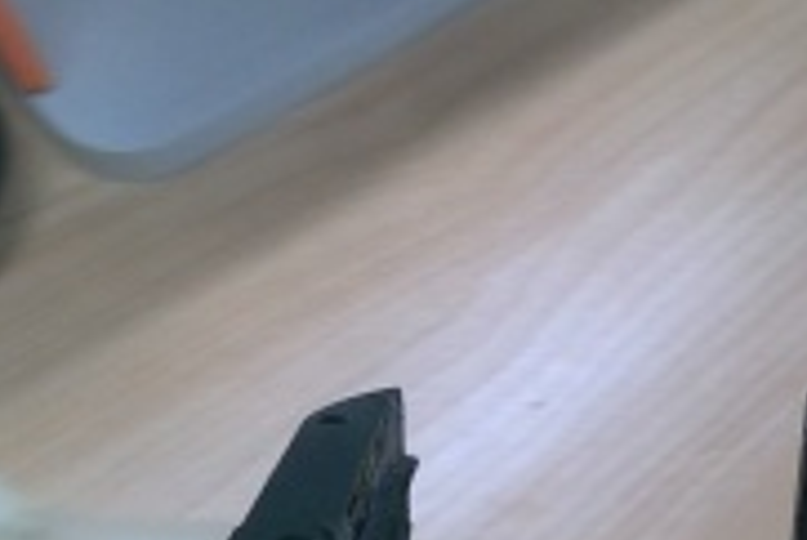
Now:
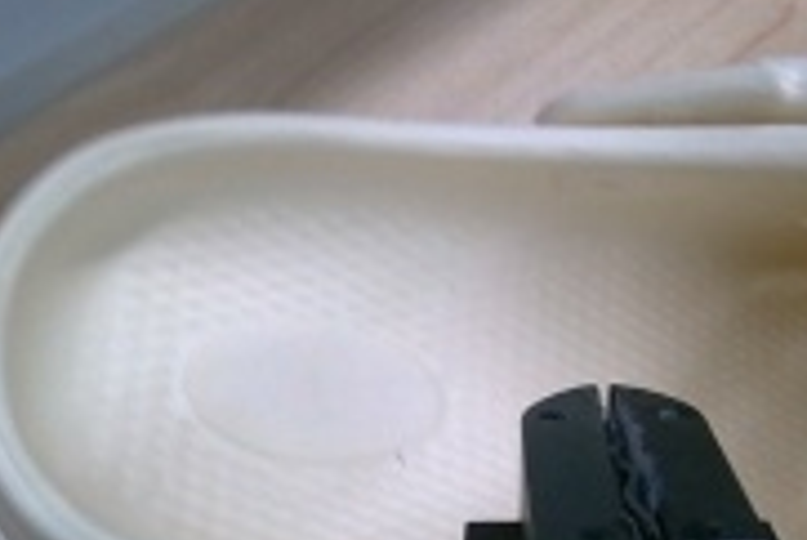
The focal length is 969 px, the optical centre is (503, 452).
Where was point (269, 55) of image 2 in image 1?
[430, 84]
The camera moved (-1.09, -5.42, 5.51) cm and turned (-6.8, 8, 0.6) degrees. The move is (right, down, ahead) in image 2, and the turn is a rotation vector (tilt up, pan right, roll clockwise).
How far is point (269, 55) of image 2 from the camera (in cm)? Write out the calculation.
Match in image 1: (430, 84)
Lens distortion: small
Without the rotation = (430, 84) rotated by (6.8, -8, -0.6) degrees = (279, -63)
Disparity in y = -63 - 55 = -118 px
Pixels from centre = -63 - 452 = -515 px
Depth = (focal length * move down - pixels from centre * move ahead) / disparity = (969 * (-5.42) - (-515) * 5.51) / (-118) = (-5251.98 - (-2837.65)) / (-118) = -2414.33 / (-118) = 20.5 cm
